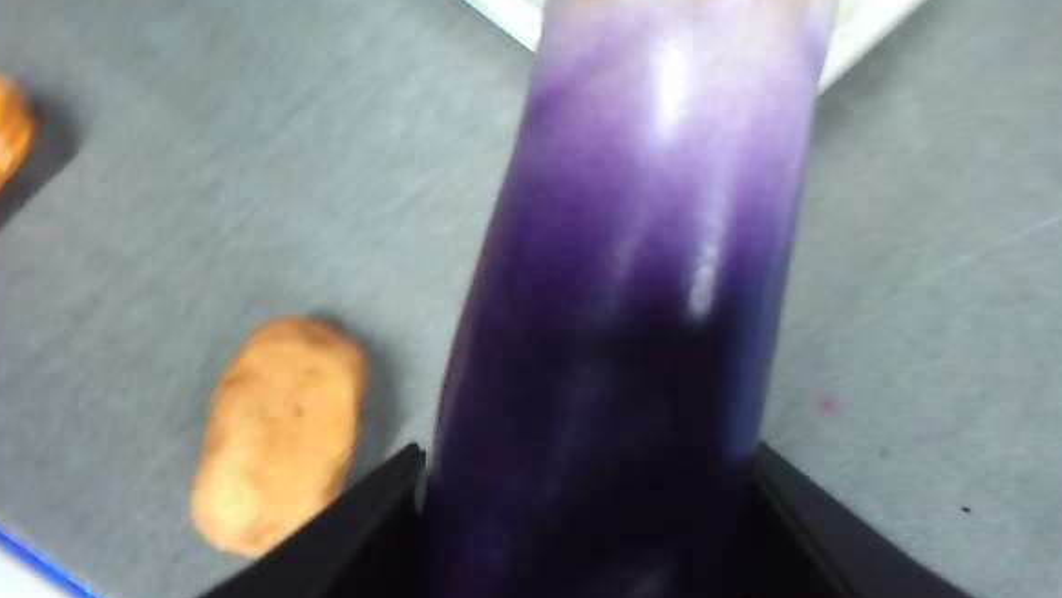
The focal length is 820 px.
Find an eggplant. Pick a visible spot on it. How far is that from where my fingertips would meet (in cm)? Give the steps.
Where the fingertips would meet: at (582, 466), depth ≈ 12.3 cm
Eggplant: at (607, 379), depth ≈ 8.5 cm
Ahead = object depth - fingertip depth = 8.5 - 12.3 = -3.8 cm
Right of the fingertips ≈ 0.2 cm
Down from the fingertips ≈ -1.8 cm
Total distance = sqrt(ahead^2 + right^2 + down^2) = sqrt((-3.8)^2 + 0.2^2 + (-1.8)^2) = 4.2 cm
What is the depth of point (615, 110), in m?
0.089
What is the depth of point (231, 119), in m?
0.392
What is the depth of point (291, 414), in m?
0.310
